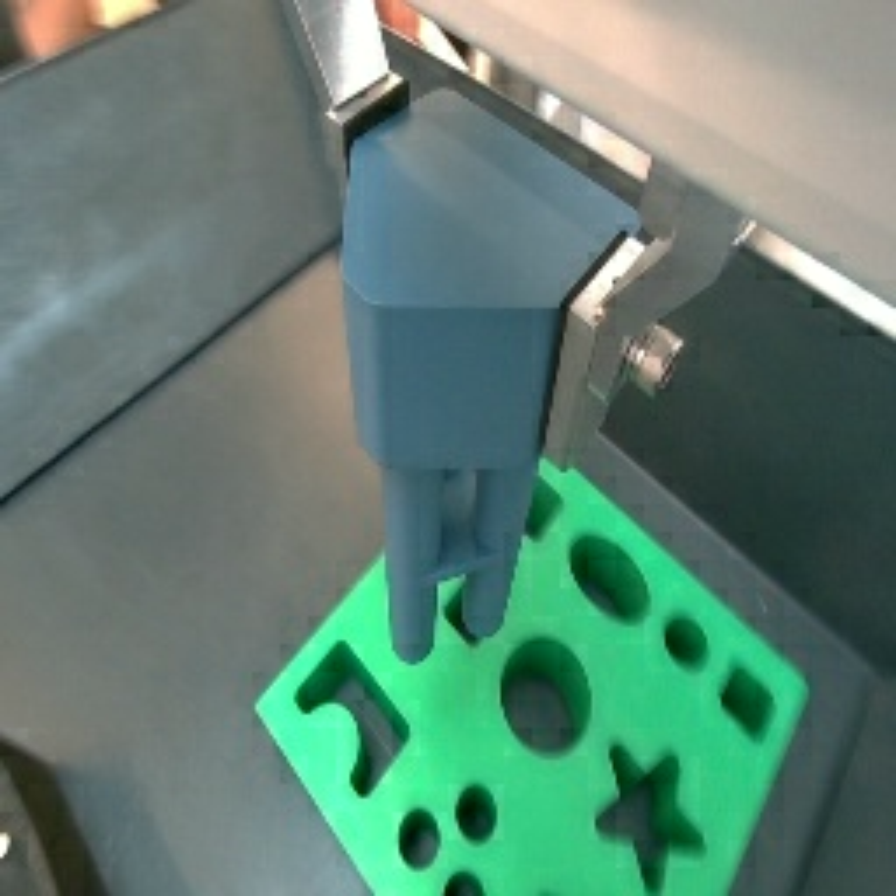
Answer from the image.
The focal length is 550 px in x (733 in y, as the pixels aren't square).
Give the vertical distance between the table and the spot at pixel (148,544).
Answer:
0 mm
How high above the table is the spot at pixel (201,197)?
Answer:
63 mm
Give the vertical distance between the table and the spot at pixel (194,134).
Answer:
99 mm
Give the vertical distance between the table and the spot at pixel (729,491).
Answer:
30 mm
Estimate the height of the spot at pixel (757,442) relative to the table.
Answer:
69 mm
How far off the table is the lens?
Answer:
370 mm
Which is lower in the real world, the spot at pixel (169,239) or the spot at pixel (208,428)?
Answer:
The spot at pixel (208,428)
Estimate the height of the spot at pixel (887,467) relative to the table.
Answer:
103 mm
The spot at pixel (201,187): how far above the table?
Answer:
69 mm
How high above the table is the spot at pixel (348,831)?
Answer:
50 mm
